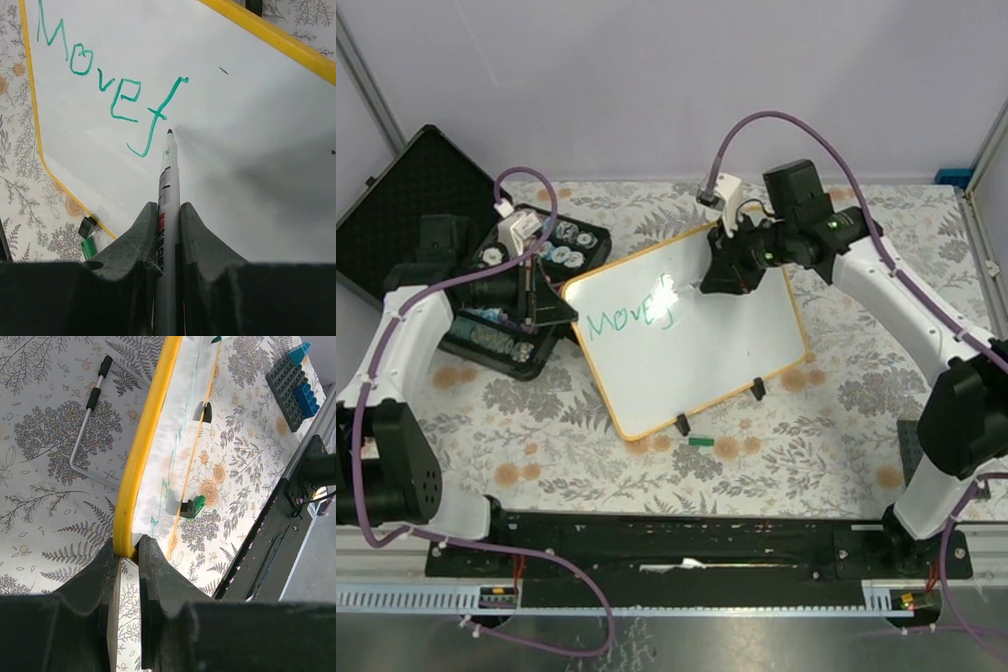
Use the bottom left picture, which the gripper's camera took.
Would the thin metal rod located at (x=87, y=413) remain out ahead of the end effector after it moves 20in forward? no
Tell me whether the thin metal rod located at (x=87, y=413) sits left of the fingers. yes
